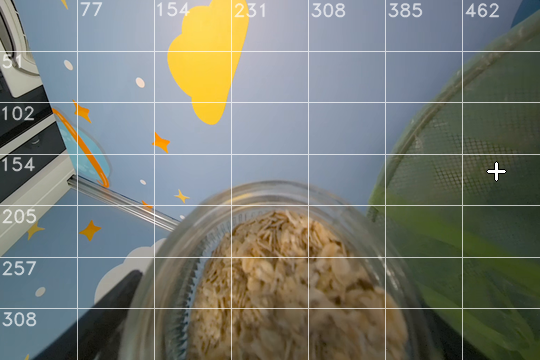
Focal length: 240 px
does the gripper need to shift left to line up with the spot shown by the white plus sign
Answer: no
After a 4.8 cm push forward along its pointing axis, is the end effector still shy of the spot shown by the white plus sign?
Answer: yes
